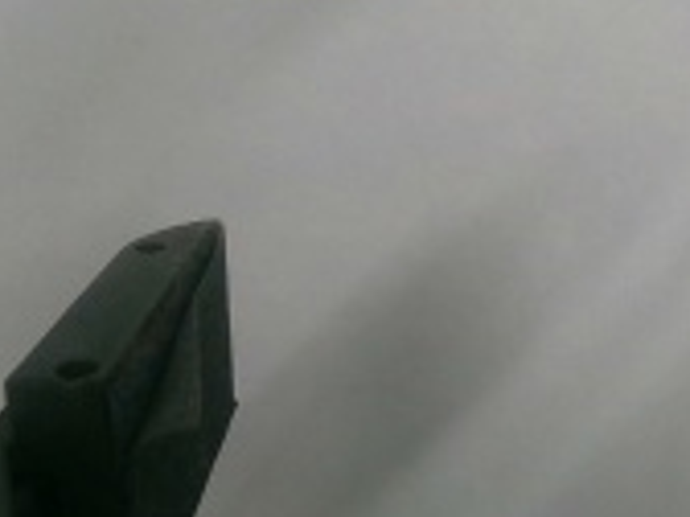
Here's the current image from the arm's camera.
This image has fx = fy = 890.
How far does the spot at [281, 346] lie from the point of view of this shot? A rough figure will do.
Roughly 145 millimeters
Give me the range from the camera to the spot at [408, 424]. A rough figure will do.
Roughly 146 millimeters
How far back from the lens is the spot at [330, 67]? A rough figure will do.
Roughly 141 millimeters
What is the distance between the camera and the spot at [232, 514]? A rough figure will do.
Roughly 147 millimeters
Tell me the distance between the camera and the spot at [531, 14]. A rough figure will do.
Roughly 141 millimeters
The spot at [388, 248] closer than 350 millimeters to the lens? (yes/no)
Yes
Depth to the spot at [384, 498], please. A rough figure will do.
Roughly 147 millimeters
